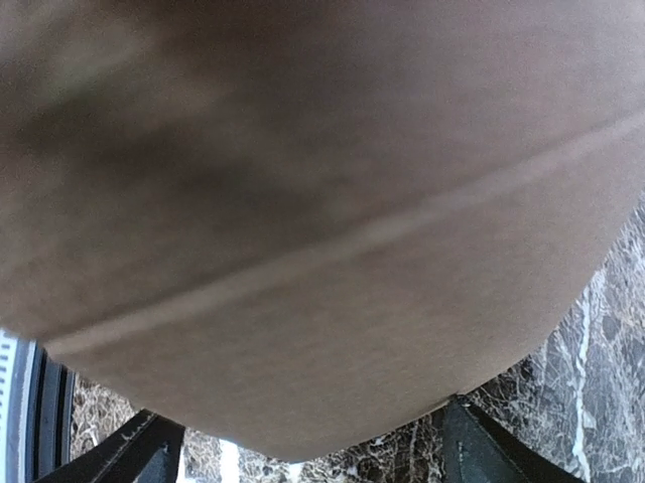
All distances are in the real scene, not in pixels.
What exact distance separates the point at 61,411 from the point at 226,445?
142mm

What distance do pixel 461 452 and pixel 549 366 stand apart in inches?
4.69

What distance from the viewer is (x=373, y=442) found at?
15.7 centimetres

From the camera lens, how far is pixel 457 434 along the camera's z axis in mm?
83

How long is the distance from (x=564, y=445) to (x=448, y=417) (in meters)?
0.121

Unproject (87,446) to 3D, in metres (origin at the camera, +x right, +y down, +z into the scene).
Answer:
(-0.157, 0.142, 0.175)

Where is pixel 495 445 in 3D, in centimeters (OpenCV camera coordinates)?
(4.2, 4.7, 6.3)

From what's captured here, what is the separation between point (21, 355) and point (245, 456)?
0.735ft

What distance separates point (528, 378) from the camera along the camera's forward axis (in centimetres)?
15.5

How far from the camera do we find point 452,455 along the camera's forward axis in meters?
0.084

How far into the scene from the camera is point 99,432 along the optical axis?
0.180 m

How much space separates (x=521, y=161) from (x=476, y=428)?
66 mm

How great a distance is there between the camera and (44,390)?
7.85 inches

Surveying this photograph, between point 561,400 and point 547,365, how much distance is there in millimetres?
23

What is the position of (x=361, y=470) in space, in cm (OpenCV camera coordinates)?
(2.5, 11.8, 15.1)

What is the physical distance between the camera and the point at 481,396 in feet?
0.515

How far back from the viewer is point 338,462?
155mm

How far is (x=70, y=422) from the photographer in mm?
186
